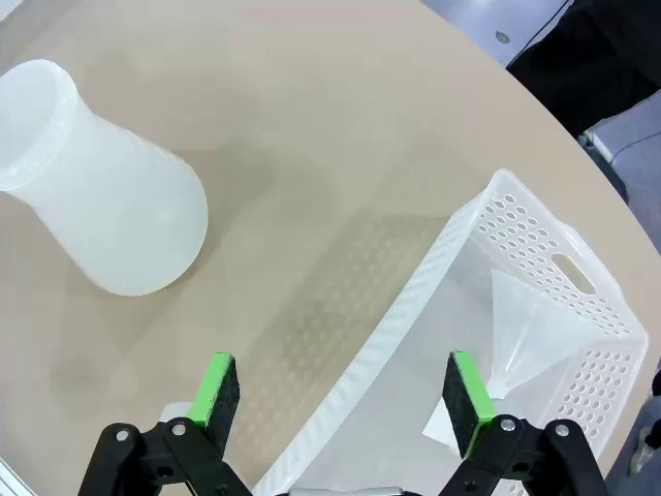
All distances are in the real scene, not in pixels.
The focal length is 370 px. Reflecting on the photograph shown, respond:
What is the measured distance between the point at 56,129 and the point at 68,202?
35mm

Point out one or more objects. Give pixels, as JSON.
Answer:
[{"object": "clear funnel", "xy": [528, 320]}]

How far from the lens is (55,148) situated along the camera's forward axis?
92 millimetres

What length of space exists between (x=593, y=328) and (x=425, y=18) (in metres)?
0.340

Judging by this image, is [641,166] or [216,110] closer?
[216,110]

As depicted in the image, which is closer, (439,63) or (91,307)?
(91,307)

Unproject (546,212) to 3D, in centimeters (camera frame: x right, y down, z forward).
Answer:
(14.7, -2.9, 22.7)

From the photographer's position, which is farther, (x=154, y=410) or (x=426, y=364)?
(x=426, y=364)

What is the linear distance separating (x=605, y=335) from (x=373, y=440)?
0.760 feet

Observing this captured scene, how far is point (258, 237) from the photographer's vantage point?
0.260 metres

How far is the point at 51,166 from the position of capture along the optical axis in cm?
9.4

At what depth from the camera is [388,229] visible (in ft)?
0.911

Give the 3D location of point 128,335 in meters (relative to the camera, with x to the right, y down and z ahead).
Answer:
(-0.145, 0.057, 0.234)

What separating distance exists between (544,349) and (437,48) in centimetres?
29.7

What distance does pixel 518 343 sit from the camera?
0.287 meters

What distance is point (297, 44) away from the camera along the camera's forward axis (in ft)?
0.934

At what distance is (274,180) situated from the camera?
26.7 cm

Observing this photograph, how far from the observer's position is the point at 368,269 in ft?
0.889
